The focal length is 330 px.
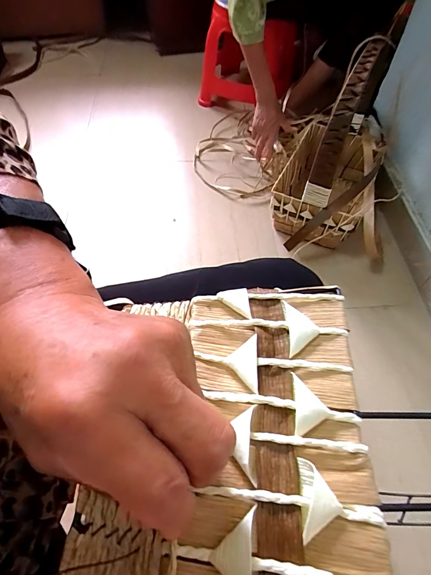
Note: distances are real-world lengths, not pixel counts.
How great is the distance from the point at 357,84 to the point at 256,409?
26.87 inches

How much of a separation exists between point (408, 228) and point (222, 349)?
0.85 meters

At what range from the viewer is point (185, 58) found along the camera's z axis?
139.2cm

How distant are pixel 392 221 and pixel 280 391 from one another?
2.907ft

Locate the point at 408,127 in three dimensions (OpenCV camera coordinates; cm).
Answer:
(53.2, -44.1, 91.4)

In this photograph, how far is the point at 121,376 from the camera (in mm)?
116

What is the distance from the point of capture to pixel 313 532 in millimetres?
146

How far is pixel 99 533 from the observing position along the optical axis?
15.8 centimetres

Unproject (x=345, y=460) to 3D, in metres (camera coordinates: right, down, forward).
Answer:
(0.065, 0.087, 0.166)

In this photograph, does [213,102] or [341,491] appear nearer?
[341,491]

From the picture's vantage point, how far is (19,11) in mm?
1432

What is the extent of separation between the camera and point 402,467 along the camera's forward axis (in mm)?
566

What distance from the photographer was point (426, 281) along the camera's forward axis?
32.39 inches

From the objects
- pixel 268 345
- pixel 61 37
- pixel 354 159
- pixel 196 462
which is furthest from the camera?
pixel 61 37

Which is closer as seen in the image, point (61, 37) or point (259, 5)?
point (259, 5)

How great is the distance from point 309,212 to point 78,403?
0.81 metres

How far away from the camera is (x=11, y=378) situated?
0.415ft

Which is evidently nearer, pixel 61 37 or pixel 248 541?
pixel 248 541

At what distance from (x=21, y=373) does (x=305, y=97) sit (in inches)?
54.45

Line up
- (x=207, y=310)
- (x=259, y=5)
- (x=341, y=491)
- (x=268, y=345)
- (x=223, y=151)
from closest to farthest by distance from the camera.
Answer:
(x=341, y=491), (x=268, y=345), (x=207, y=310), (x=259, y=5), (x=223, y=151)

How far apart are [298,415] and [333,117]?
65.8 cm

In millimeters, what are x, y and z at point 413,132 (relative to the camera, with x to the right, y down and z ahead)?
(540, -424, 905)

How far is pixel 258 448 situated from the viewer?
16.9 cm
